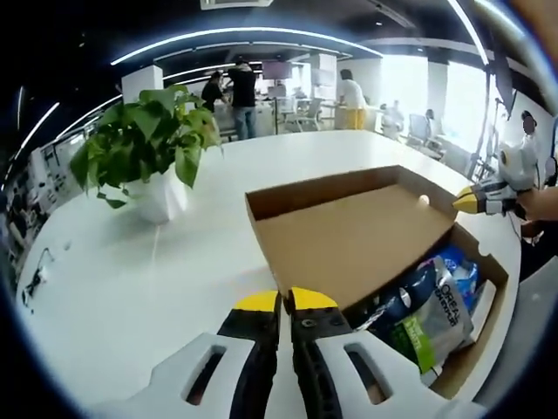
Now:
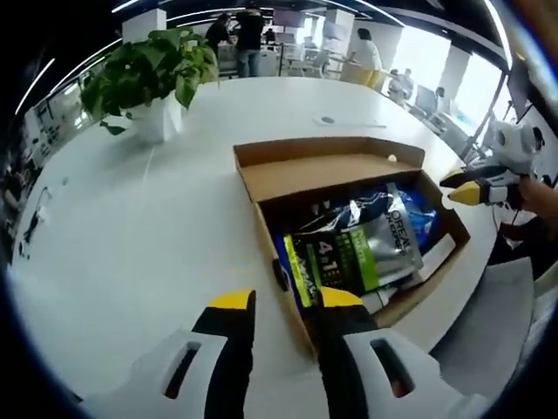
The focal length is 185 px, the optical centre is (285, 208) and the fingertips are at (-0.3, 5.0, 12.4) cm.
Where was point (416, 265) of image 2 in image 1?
[467, 330]
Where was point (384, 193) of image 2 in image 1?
[431, 269]
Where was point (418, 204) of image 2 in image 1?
[459, 264]
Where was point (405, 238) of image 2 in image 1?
[456, 309]
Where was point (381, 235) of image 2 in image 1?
[433, 314]
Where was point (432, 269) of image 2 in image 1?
[480, 325]
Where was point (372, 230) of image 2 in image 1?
[425, 313]
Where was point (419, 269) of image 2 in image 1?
[470, 332]
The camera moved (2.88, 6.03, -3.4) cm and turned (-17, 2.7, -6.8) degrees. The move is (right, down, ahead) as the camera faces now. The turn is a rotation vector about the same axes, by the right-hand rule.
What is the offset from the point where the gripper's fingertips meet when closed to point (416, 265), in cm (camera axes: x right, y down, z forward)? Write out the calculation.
In image 1: (467, 330)
Lens distortion: too large to triangulate
Depth ≈ 17.4 cm
Right of the camera ≈ 15.8 cm
Down from the camera ≈ 7.0 cm
Offset = (right, down, depth) − fingertips = (15.8, 7.0, 17.4) − (-0.3, 5.0, 12.4) = (16.1, 2.0, 5.0) cm
Between the fingers? no
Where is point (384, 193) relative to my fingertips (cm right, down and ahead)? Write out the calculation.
In image 1: (431, 269)
Lens distortion: too large to triangulate
Depth ≈ 21.6 cm
Right of the camera ≈ 12.8 cm
Down from the camera ≈ -1.9 cm
Offset = (right, down, depth) − fingertips = (12.8, -1.9, 21.6) − (-0.3, 5.0, 12.4) = (13.1, -6.9, 9.2) cm
Between the fingers? no
